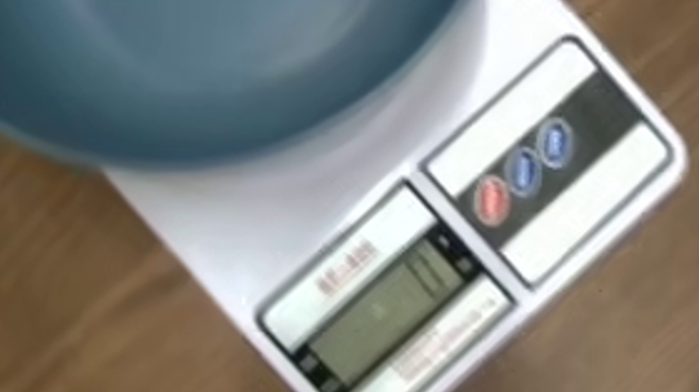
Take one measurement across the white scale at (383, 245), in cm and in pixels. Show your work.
Actual size: about 15.2 cm
Edges: (233, 323), (580, 22)
Apparent size = sqrt((580 - 233)^2 + (323 - 22)^2) = 459 px
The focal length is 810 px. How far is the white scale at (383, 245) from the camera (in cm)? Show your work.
Distance from the camera = focal length * actual size / apparent size = 810 * 15.2 / 459 = 26.8 cm
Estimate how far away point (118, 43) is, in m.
0.26
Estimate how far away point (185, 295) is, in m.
0.29
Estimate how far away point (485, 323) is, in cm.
27.0
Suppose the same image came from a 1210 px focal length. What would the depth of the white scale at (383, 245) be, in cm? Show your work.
Distance from the camera = focal length * actual size / apparent size = 1210 * 15.2 / 459 = 40.1 cm
